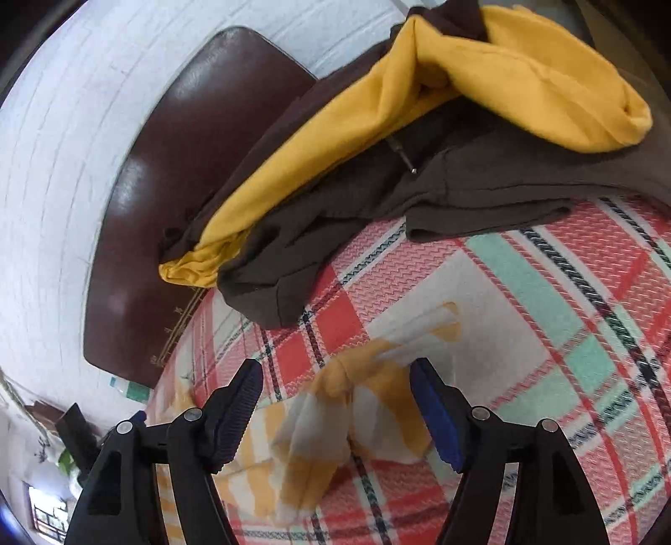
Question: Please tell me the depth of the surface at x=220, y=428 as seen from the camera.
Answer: 71 millimeters

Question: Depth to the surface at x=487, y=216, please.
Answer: 127 millimeters

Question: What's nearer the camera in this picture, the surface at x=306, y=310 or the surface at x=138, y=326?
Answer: the surface at x=306, y=310

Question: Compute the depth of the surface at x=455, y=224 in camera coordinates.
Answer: 140 millimeters

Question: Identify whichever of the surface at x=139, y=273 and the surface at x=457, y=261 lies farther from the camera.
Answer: the surface at x=139, y=273

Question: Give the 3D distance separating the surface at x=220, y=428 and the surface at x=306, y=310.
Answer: 154 millimeters

